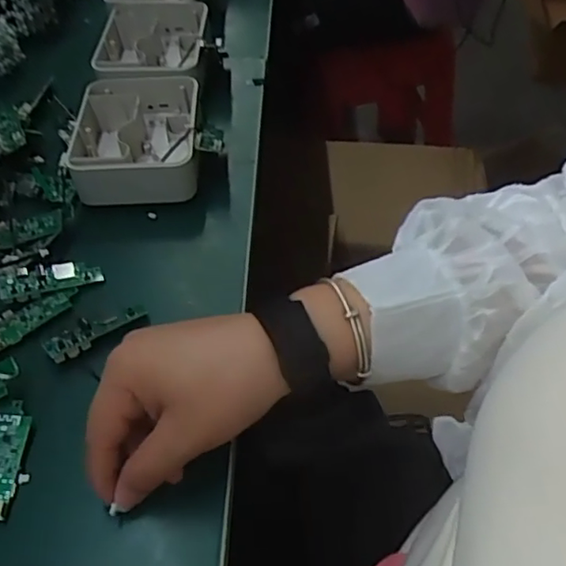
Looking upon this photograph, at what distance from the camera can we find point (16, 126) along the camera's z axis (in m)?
0.514

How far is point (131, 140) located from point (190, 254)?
12.4 cm

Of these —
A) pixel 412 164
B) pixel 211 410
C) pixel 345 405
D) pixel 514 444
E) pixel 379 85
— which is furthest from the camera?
pixel 379 85

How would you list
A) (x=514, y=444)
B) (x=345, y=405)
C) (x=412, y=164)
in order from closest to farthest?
(x=514, y=444) < (x=345, y=405) < (x=412, y=164)

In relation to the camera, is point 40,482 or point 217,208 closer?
point 40,482

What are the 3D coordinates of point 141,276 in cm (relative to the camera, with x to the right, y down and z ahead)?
(-10.5, -0.5, 45.1)

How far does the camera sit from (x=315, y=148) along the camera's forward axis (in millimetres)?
998

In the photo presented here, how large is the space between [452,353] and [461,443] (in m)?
0.156

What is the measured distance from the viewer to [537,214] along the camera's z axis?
0.346 metres

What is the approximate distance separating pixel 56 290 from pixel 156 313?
7.3cm

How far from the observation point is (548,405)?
225 mm

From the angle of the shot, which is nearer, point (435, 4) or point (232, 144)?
point (232, 144)

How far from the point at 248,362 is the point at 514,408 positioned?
0.416 feet

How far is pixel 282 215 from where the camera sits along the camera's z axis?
34.45 inches

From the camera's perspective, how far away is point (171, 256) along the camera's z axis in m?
0.468

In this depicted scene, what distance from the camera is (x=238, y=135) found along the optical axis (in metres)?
0.559

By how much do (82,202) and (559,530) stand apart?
1.341 feet

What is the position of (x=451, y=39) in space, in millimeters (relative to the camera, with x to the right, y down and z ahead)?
(321, -464, 1148)

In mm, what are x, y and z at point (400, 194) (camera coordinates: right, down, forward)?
(199, -151, 1022)

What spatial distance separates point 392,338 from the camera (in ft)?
1.072

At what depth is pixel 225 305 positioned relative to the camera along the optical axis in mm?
453

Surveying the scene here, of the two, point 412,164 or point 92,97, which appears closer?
point 92,97

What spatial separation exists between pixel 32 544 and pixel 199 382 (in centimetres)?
13.9
